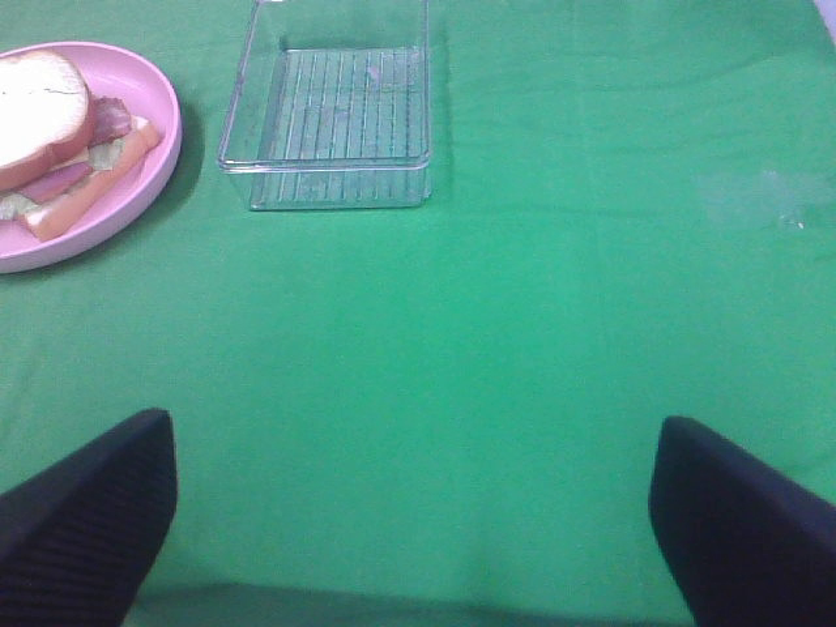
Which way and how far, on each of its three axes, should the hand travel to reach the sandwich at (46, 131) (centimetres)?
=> 22.9 cm left; 1.7 cm up; 33.0 cm forward
